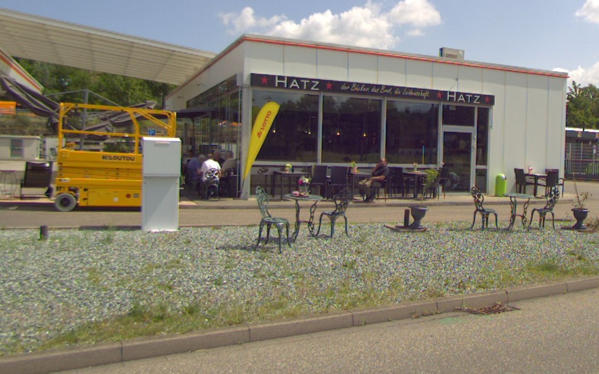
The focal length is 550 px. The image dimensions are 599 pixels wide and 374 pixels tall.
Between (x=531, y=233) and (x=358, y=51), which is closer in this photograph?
(x=531, y=233)

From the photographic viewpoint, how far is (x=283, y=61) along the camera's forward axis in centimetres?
1592

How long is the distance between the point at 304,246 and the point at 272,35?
9.19 m

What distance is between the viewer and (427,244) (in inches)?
331

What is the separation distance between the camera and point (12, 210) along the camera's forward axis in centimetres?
1174

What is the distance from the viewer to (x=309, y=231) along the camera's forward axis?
9.03 metres

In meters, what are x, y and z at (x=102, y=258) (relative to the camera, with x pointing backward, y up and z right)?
(-7.12, -0.82, -2.34)

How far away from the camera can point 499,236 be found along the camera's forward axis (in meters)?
9.19

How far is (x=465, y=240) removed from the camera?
8.90 meters

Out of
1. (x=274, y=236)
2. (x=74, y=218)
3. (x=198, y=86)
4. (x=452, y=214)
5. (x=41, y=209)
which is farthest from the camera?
(x=198, y=86)

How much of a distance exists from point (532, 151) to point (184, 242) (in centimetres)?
1490

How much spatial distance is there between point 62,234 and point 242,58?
8378 mm

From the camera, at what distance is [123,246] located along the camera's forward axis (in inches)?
304

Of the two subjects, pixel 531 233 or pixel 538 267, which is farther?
pixel 531 233

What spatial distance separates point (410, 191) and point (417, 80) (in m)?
3.45

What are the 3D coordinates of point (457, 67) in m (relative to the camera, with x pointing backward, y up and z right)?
(-17.76, 3.85, 5.27)

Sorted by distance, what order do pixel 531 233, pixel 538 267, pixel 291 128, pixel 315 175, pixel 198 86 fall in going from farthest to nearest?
pixel 291 128, pixel 198 86, pixel 315 175, pixel 531 233, pixel 538 267

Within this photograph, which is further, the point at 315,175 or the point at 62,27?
the point at 62,27

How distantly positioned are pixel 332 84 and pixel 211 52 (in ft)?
24.8

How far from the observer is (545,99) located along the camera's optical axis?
62.6 feet

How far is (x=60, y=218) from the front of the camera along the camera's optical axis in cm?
1068

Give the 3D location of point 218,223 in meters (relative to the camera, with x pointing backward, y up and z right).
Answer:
(-9.67, -0.59, -1.34)

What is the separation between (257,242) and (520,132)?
1388 centimetres
